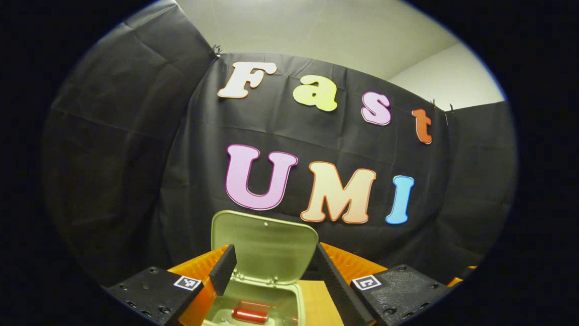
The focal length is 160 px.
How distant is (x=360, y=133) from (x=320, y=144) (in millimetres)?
220

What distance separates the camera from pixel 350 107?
733 millimetres

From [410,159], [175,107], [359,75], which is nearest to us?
[175,107]

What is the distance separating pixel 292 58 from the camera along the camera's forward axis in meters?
0.786

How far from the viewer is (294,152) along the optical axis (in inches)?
26.14

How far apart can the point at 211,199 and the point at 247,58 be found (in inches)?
37.15

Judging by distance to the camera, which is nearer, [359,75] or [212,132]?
[212,132]

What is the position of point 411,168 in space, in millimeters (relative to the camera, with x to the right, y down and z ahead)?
(645, 27, 664)

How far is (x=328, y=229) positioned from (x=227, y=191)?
0.482 meters

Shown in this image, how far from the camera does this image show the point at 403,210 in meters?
0.624

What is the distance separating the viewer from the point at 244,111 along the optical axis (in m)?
0.687

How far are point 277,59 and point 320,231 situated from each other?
42.45 inches

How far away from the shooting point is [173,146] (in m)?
0.628

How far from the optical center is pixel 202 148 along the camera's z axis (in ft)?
2.157

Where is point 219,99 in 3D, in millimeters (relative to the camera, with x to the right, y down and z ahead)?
(-348, -370, 694)

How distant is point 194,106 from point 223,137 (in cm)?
28.1

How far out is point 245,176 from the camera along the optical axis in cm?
64.7

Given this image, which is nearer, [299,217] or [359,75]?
[299,217]

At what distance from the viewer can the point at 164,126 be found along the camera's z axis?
21.45 inches

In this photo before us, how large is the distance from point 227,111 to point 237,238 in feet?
2.157

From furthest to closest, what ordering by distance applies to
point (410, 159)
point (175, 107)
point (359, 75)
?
point (359, 75)
point (410, 159)
point (175, 107)

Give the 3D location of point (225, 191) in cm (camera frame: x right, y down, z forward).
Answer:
(-27.3, 13.8, 64.0)
